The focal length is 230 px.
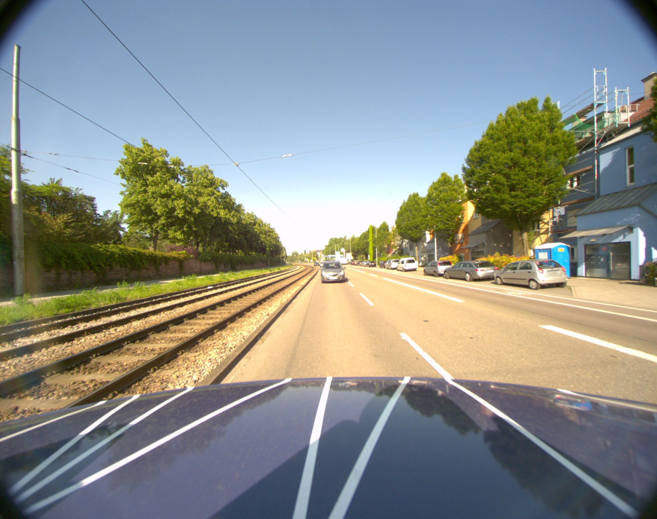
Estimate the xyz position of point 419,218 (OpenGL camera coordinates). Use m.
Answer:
(14.50, 7.08, -37.19)

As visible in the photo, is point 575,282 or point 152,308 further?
point 575,282

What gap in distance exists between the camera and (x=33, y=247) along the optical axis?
11519 millimetres

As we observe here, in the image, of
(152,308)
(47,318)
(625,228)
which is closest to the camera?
(47,318)

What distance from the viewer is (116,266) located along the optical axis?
16.3 meters

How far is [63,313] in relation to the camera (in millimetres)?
7352

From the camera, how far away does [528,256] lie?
1858 centimetres

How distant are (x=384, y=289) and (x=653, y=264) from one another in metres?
11.2

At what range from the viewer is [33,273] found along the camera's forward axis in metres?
11.5

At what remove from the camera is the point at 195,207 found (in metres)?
26.8

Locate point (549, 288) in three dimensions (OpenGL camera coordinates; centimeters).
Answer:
(1175, -139, -1236)

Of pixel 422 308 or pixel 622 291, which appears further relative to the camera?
pixel 622 291

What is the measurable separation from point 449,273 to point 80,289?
83.2ft

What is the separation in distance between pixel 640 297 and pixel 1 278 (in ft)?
88.1

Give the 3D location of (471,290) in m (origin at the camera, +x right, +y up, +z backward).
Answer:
(7.30, -1.48, -11.90)

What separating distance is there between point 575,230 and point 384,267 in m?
28.1

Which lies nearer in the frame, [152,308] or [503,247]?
[152,308]

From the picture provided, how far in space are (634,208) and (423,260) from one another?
31134mm

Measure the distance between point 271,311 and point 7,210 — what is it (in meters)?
13.7

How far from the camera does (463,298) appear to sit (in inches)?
362

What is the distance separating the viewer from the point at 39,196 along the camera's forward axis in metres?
20.1

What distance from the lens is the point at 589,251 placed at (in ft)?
46.7

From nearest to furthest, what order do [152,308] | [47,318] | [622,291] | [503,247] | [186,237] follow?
[47,318], [152,308], [622,291], [503,247], [186,237]
